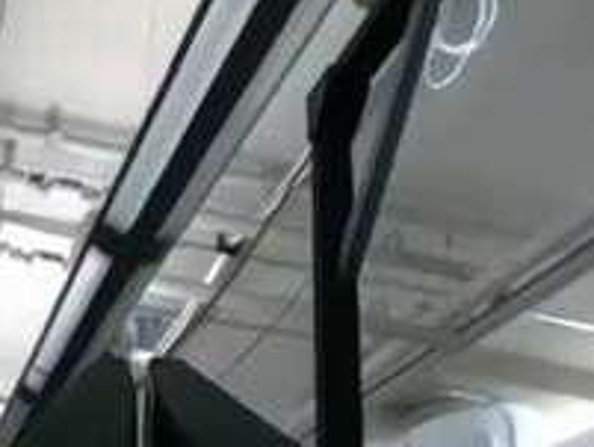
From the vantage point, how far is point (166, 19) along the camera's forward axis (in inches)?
45.28

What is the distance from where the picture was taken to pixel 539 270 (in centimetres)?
162.5

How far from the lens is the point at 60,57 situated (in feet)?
3.933

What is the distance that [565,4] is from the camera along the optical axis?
1.175 m

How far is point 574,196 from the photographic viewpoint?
148.5 centimetres

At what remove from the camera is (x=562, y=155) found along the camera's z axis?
4.607 feet

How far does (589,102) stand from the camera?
4.325 feet

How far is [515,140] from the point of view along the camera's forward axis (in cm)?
137.8
